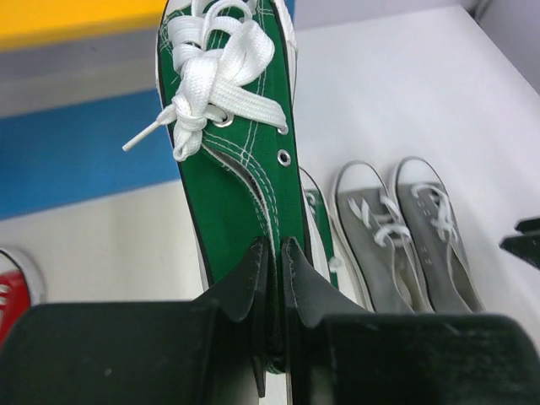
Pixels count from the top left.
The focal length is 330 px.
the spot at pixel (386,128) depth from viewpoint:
0.591 metres
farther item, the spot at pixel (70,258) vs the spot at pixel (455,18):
The spot at pixel (455,18)
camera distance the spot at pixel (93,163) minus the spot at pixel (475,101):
-0.097 metres
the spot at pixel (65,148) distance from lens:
0.543 metres
